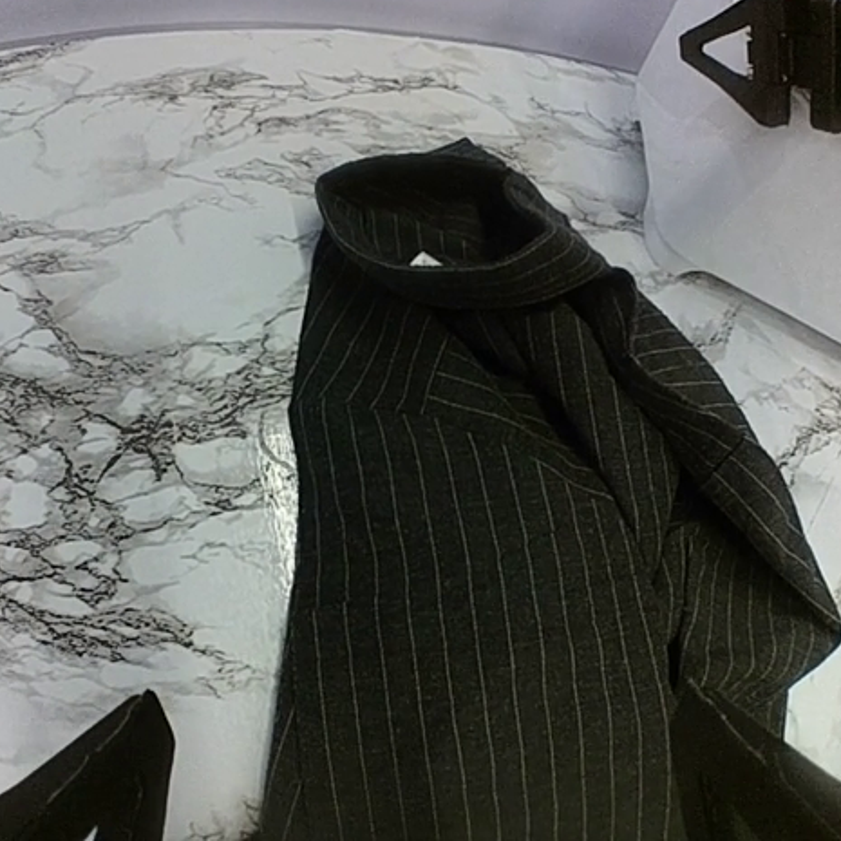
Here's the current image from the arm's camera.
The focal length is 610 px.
[INFO] gap fingertips the fabric at column 552, row 534: 5.7 in.
[INFO] the white bin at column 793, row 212 sideways correction: Right: 8.4 in.
[INFO] the white bin along-axis offset from fingertips: 9.9 in.
